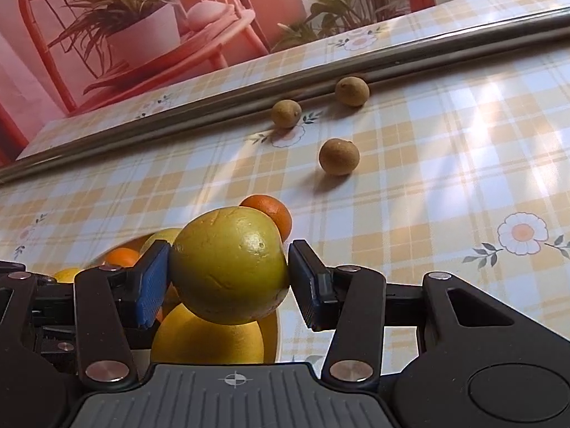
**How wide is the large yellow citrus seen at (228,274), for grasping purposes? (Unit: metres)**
0.035 m

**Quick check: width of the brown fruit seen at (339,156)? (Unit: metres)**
0.029 m

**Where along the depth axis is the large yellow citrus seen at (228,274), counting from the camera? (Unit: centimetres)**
11.6 cm

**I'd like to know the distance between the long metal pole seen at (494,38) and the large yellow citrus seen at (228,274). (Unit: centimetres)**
31.9 cm

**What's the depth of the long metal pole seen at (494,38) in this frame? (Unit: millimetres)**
295 mm

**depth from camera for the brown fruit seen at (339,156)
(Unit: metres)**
0.279 m

